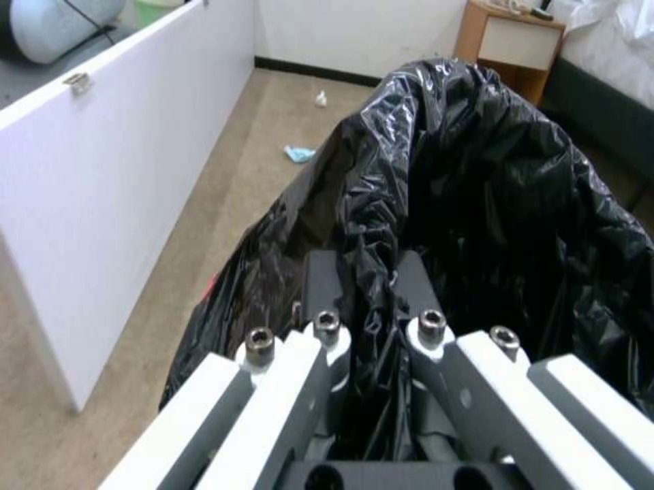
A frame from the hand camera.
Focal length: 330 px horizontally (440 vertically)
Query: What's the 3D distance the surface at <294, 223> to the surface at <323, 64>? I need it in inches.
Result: 80.9 in
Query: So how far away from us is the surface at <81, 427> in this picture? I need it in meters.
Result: 0.613 m
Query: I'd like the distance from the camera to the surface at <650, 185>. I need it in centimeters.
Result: 122.7 cm
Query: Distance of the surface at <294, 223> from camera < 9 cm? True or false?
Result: false
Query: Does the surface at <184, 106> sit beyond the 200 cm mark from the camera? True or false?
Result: false
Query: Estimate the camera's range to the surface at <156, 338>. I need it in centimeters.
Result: 75.5 cm
